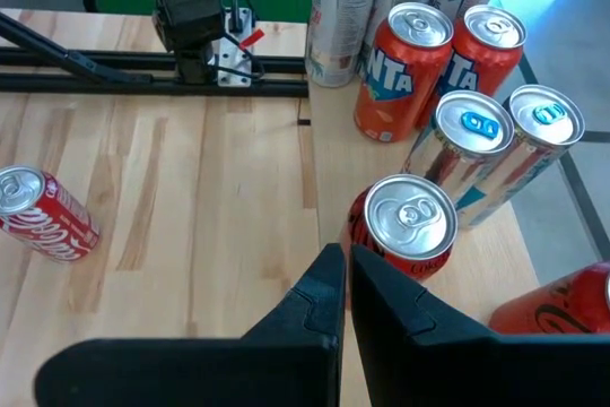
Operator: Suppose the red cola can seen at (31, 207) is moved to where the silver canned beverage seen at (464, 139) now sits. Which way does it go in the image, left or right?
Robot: right
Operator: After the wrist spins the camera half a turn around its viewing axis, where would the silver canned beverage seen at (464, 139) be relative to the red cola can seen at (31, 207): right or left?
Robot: left
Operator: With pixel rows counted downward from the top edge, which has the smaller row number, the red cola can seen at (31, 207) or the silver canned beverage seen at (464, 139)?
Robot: the silver canned beverage
